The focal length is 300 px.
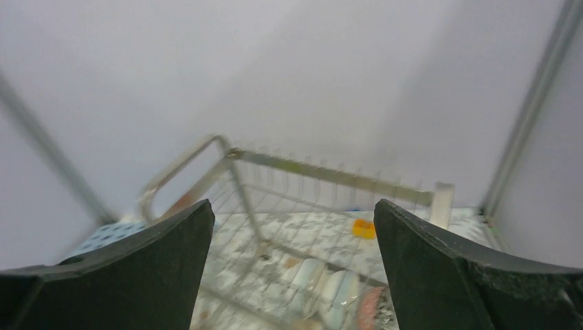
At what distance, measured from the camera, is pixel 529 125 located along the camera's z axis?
656 mm

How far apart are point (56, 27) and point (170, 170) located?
1.478 feet

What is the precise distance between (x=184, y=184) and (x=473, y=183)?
0.828m

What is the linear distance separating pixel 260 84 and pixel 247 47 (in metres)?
0.085

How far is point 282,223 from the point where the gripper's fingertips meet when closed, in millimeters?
755

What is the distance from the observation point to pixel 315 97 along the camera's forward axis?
68.0 cm

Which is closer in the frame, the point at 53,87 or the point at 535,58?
the point at 535,58

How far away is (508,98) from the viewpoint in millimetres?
649

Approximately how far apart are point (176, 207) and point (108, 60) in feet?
1.369

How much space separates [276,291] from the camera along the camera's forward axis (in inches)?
28.60

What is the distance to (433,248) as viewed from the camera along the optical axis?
86 millimetres

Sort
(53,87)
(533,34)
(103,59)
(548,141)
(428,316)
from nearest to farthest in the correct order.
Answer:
(428,316) → (533,34) → (548,141) → (103,59) → (53,87)

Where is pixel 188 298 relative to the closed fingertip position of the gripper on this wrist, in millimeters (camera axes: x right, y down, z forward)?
(-40, 32, -34)

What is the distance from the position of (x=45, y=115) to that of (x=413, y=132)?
924 millimetres

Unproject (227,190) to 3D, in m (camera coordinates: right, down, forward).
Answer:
(-0.200, 0.067, 0.896)

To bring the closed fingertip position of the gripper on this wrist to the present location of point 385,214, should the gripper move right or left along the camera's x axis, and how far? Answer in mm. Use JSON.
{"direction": "right", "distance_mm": 41}

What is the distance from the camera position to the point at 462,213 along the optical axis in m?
0.835

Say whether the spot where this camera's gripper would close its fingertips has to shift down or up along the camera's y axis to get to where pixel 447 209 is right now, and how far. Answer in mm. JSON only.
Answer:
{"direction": "down", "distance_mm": 29}

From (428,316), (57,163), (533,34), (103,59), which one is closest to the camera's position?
(428,316)

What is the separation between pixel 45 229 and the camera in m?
0.786

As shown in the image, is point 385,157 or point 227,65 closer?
point 227,65

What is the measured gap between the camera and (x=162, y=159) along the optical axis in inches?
32.72

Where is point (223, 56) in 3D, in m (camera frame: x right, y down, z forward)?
(-0.152, -0.239, 0.633)

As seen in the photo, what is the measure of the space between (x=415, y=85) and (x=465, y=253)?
64.0cm

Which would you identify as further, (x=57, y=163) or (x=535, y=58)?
(x=57, y=163)

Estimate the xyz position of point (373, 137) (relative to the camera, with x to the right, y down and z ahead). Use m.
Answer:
(0.197, -0.078, 0.739)

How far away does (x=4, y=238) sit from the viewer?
0.692 meters
